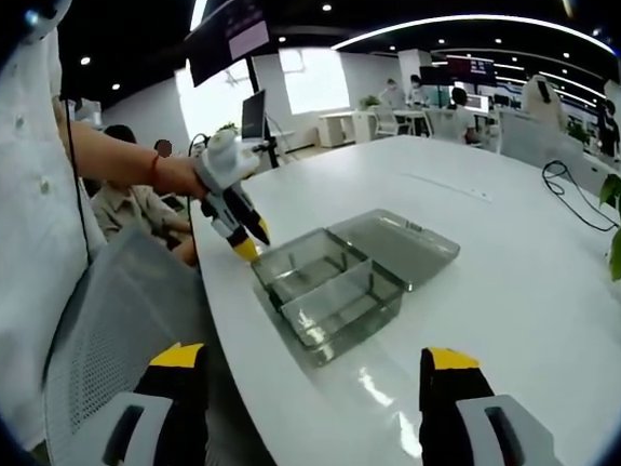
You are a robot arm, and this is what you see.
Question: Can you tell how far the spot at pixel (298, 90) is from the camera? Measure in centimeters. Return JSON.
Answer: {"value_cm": 453.7}

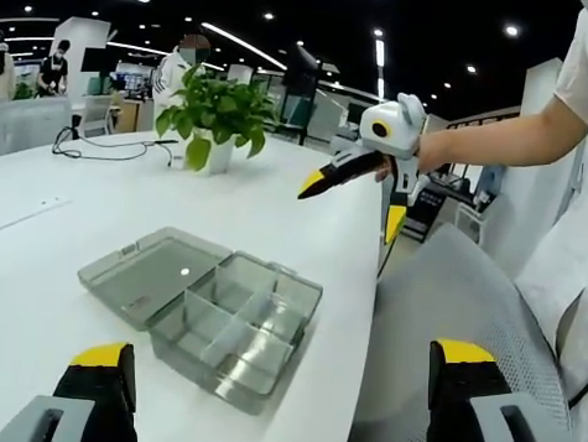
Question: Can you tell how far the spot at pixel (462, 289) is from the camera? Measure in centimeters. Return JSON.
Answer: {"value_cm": 25.6}

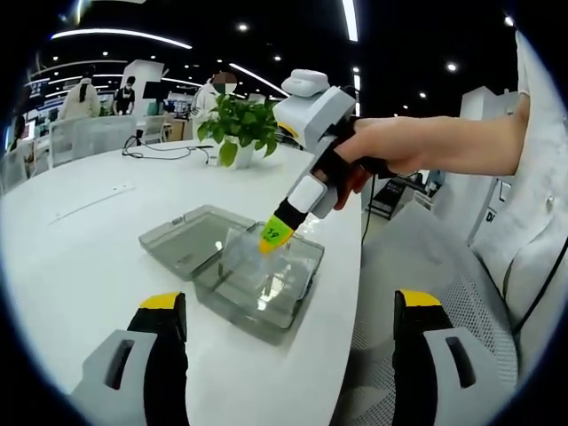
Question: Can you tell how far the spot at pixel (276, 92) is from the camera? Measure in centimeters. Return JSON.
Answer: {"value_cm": 467.0}

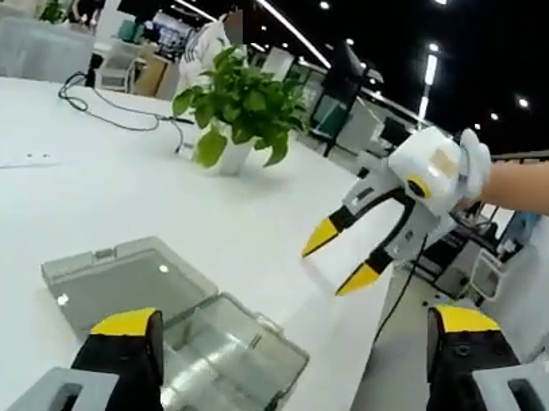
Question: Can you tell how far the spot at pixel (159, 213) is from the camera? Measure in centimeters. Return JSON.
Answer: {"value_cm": 44.2}

